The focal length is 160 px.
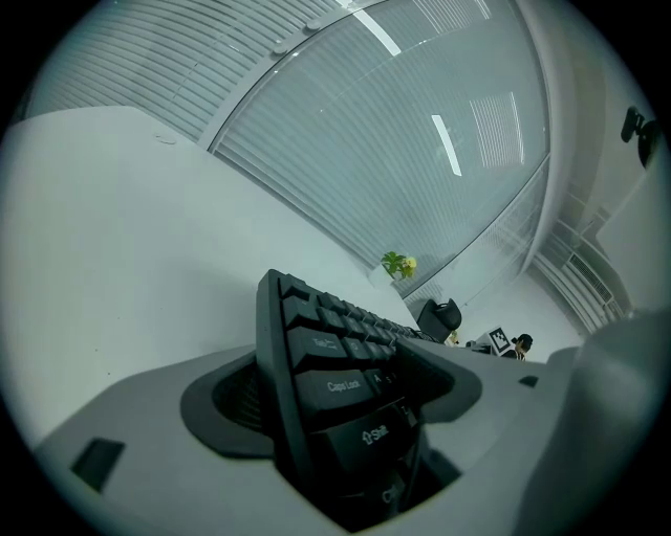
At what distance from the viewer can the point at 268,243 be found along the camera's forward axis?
0.844 ft

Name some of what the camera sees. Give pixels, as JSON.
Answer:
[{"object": "keyboard", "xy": [326, 367]}]

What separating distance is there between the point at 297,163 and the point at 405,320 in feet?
2.060

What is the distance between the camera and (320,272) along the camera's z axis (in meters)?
0.328

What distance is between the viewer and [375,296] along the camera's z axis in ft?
1.608

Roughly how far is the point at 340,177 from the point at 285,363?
454mm

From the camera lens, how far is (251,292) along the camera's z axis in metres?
0.174

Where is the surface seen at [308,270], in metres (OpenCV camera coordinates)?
(-0.053, 0.010, 0.300)

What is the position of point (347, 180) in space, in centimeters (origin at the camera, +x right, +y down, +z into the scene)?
(3.2, -24.5, 42.2)

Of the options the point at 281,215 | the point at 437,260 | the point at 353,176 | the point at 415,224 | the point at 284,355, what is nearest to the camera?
the point at 284,355

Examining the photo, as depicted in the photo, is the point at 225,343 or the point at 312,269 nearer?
the point at 225,343

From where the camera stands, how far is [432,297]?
1.029 metres

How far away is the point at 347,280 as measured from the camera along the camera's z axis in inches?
16.13

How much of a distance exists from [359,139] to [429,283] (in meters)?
0.851

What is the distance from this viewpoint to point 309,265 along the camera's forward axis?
31.5cm

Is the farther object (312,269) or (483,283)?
(483,283)

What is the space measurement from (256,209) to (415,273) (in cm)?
79.0

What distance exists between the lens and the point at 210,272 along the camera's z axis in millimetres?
146
